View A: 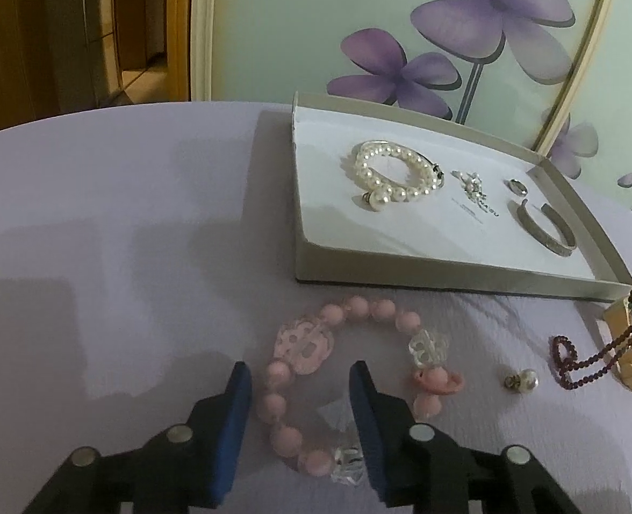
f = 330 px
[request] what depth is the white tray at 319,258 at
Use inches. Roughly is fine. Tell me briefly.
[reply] The depth of the white tray at 319,258 is 6 inches.
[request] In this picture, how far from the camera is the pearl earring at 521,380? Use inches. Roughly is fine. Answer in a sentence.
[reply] The camera sees the pearl earring at 521,380 at a depth of 5 inches.
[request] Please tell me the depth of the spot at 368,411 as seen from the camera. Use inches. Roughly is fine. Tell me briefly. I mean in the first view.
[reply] The spot at 368,411 is at a depth of 3 inches.
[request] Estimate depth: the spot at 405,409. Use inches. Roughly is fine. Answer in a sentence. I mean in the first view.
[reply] The distance from the camera to the spot at 405,409 is 3 inches.
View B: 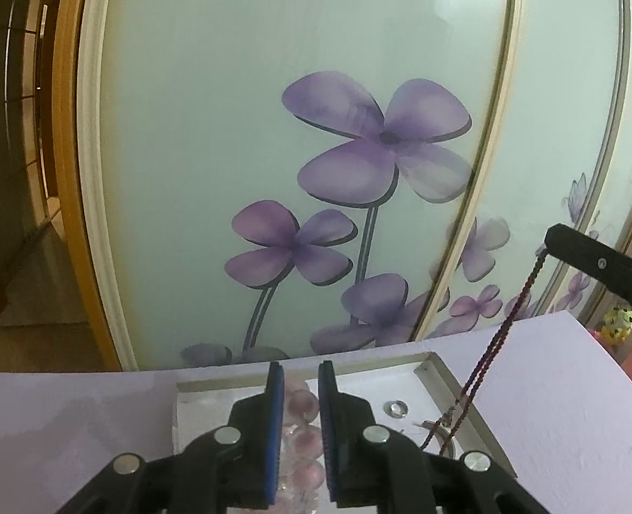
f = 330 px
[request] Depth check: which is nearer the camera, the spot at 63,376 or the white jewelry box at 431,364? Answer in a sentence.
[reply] Between the white jewelry box at 431,364 and the spot at 63,376, the nearer to the camera turns out to be the spot at 63,376.
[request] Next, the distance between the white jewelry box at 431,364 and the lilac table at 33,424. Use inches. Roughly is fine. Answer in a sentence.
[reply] A string stretched from the white jewelry box at 431,364 to the lilac table at 33,424 would measure 18 inches.
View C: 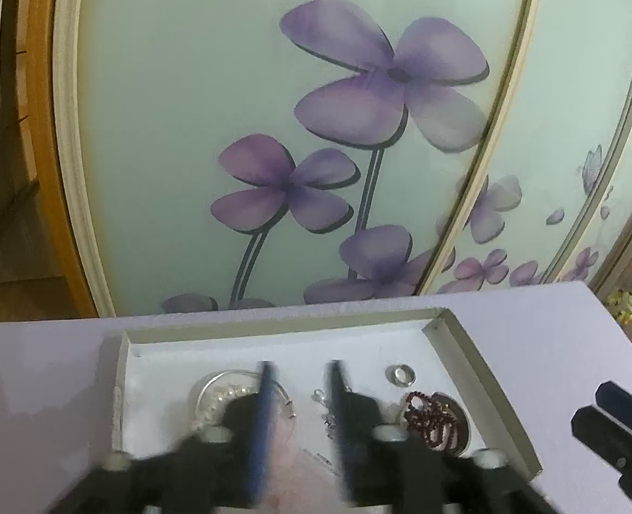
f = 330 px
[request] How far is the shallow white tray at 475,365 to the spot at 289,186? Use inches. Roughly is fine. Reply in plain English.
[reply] Straight-line distance, the shallow white tray at 475,365 to the spot at 289,186: 17 inches.
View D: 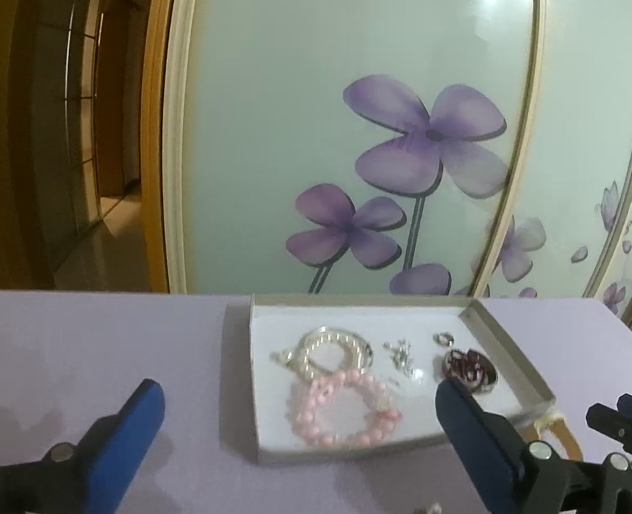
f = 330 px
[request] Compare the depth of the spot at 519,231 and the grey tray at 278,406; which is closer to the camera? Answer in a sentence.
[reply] In the comparison between the spot at 519,231 and the grey tray at 278,406, the closer to the camera is the grey tray at 278,406.
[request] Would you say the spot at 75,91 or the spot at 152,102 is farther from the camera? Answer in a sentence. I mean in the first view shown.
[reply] Measured from the camera, the farther of the spot at 75,91 and the spot at 152,102 is the spot at 152,102.
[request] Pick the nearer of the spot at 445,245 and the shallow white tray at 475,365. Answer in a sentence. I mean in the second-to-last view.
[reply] Between the spot at 445,245 and the shallow white tray at 475,365, the one that comes first in depth is the shallow white tray at 475,365.
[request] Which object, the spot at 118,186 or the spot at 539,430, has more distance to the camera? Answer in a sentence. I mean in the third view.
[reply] As for the spot at 118,186 and the spot at 539,430, the farther away is the spot at 118,186.
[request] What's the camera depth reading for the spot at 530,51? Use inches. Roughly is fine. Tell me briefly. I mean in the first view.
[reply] The spot at 530,51 is at a depth of 20 inches.
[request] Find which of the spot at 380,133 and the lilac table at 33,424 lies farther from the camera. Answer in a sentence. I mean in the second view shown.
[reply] Of the spot at 380,133 and the lilac table at 33,424, the more remote from the camera is the spot at 380,133.
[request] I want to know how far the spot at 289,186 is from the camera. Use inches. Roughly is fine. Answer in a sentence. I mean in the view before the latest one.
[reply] The spot at 289,186 appears at a camera distance of 23 inches.
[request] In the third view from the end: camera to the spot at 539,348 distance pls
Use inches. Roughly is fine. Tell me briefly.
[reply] The spot at 539,348 sits 18 inches from the camera.
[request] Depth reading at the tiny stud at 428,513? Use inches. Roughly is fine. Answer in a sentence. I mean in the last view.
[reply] From where the picture was taken, the tiny stud at 428,513 is about 7 inches away.
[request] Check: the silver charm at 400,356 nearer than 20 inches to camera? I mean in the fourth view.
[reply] yes
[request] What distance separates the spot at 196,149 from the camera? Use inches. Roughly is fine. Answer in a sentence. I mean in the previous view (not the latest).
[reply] The distance from the camera to the spot at 196,149 is 20 inches.
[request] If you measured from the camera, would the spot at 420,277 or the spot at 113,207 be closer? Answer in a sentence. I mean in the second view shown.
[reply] The nearer to the camera, of the spot at 420,277 and the spot at 113,207, is the spot at 113,207.
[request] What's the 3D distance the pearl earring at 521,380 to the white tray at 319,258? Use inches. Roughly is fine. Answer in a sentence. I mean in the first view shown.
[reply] A string stretched from the pearl earring at 521,380 to the white tray at 319,258 would measure 5 inches.
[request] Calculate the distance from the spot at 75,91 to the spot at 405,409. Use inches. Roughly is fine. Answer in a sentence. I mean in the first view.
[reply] Between the spot at 75,91 and the spot at 405,409, the distance is 88 inches.
